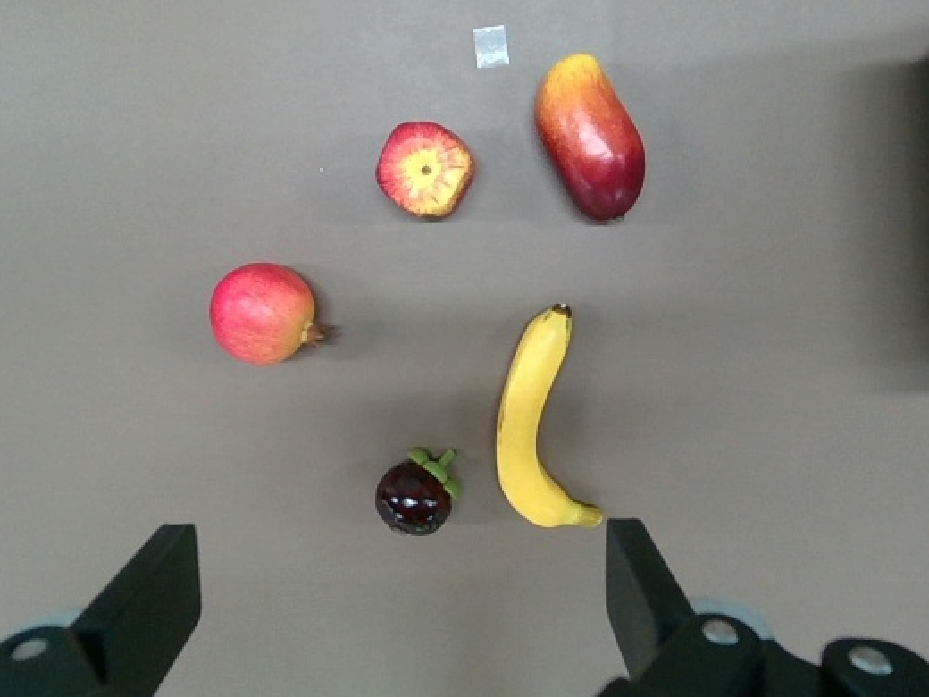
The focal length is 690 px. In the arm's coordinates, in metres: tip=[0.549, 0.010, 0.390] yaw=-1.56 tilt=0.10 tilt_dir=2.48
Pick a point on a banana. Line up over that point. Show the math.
Banana: at (529, 490)
Where the gripper would land: (469, 270)
Gap right in the image ≈ 0.046 m
Gap up in the image ≈ -0.171 m
Image right, in the arm's axes = (cos(yaw), sin(yaw)) = (cos(-1.56), sin(-1.56)) = (0.011, -1.000)
Image up, in the arm's axes = (-sin(yaw), cos(yaw)) = (1.000, 0.011)
Move = gap right × image right + gap up × image up = 0.046 × (0.011, -1.000) + (-0.171) × (1.000, 0.011) = (-0.170, -0.048) m
Target = tip + move = (0.549, 0.010) + (-0.170, -0.048) = (0.379, -0.038) m
Length of the move = √((-0.170)² + (-0.048)²) = 0.177 m
Lined up before moving (within 0.02 m)? 0.177 ≥ 0.02, so no
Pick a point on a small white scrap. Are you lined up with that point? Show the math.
Small white scrap: at (490, 40)
Where the gripper would land: (469, 270)
Gap right in the image ≈ 0.018 m
Gap up in the image ≈ 0.177 m
Image right, in the arm's axes = (cos(yaw), sin(yaw)) = (cos(-1.56), sin(-1.56)) = (0.011, -1.000)
Image up, in the arm's axes = (-sin(yaw), cos(yaw)) = (1.000, 0.011)
Move = gap right × image right + gap up × image up = 0.018 × (0.011, -1.000) + 0.177 × (1.000, 0.011) = (0.177, -0.016) m
Target = tip + move = (0.549, 0.010) + (0.177, -0.016) = (0.726, -0.006) m
Length of the move = √(0.177² + (-0.016)²) = 0.178 m
Lined up (within 0.02 m)? 0.178 ≥ 0.02, so no
